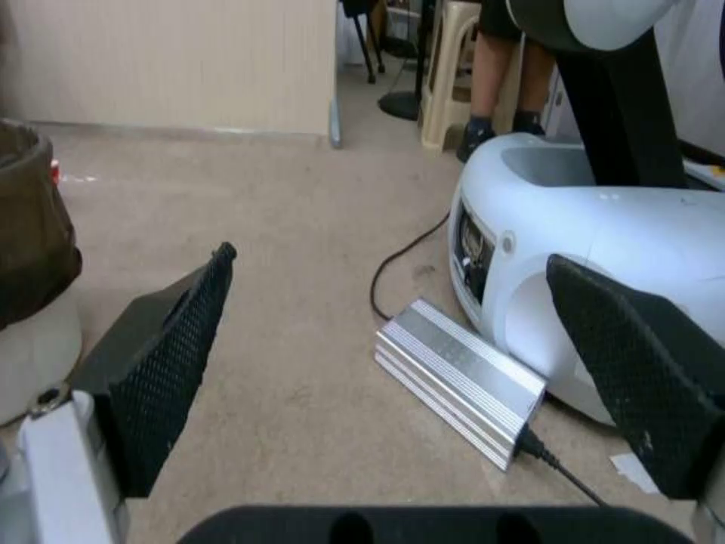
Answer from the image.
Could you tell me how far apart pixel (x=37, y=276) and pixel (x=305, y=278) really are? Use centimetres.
approximately 42.9 cm
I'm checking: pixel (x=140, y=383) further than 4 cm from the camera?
yes
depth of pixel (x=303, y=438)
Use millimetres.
approximately 496 mm
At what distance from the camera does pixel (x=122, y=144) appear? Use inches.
approximately 49.6 in
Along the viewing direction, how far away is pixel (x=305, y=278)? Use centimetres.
approximately 78.3 cm
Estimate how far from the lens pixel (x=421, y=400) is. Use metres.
approximately 0.554 m
